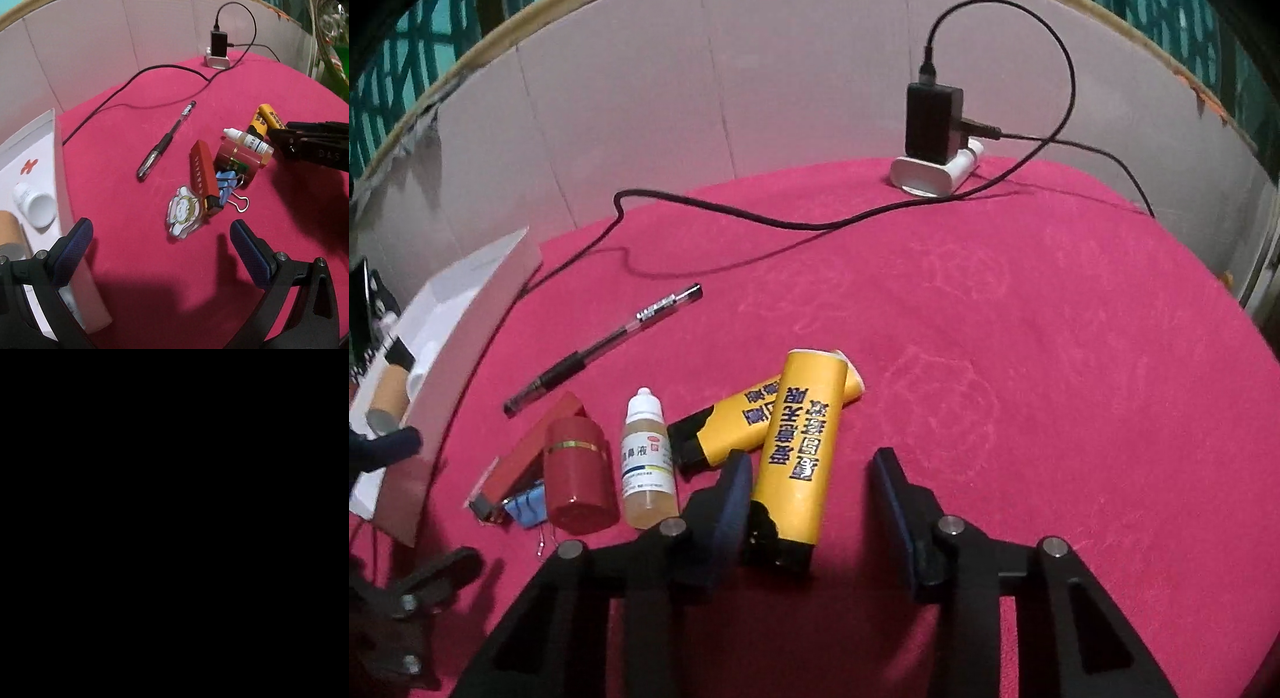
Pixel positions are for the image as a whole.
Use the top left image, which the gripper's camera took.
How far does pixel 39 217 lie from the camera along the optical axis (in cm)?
11.3

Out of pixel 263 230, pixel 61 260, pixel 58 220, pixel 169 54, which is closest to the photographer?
pixel 61 260

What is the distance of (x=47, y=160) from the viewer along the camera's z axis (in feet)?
0.612

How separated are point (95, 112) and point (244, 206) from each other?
26.2 cm

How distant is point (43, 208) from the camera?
0.116m

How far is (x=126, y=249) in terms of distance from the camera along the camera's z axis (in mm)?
124

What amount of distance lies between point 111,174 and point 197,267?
126mm

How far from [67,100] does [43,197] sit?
25.1 centimetres

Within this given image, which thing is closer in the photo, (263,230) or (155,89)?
(263,230)

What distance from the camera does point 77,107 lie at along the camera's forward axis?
27.9cm

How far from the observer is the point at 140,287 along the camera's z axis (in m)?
0.105

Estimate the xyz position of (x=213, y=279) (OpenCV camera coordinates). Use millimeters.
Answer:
(32, 80, 106)

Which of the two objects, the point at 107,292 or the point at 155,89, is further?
the point at 155,89

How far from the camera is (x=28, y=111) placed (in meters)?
0.215

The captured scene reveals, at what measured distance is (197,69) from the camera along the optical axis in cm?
32.7

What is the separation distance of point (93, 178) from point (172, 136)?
0.332ft

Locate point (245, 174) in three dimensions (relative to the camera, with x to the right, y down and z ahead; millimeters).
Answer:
(64, 0, 139)
